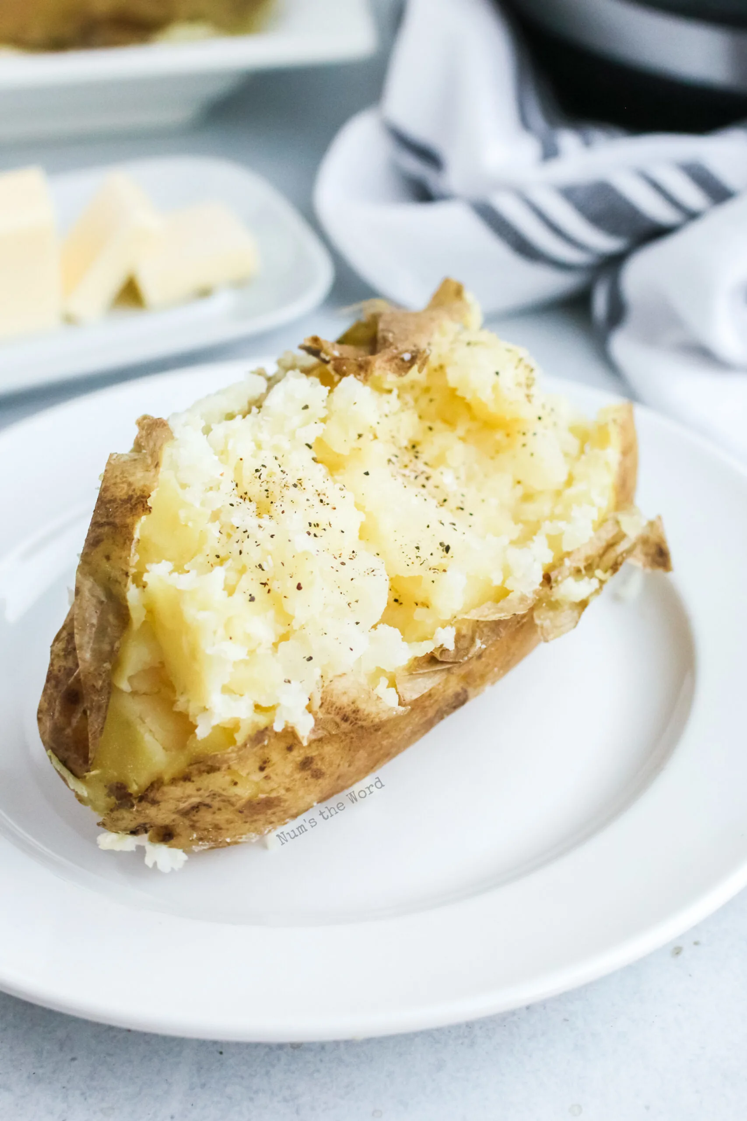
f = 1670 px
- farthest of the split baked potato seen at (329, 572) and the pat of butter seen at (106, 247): the pat of butter
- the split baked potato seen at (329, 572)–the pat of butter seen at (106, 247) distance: 18 cm
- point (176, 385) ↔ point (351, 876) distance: 12 cm
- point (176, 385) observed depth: 35 cm
